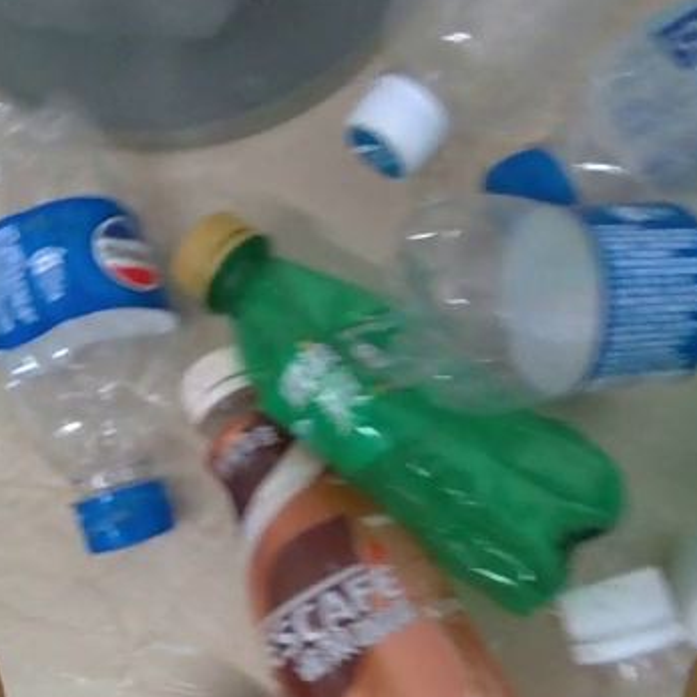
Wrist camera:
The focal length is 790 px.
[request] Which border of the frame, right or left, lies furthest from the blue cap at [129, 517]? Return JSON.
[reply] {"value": "right"}
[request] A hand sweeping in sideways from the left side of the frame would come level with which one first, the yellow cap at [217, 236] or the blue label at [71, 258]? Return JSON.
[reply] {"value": "the blue label"}
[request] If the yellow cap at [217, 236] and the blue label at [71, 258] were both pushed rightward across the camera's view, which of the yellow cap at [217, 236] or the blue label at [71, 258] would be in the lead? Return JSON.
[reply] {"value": "the yellow cap"}
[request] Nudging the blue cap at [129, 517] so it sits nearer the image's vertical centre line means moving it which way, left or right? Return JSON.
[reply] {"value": "right"}
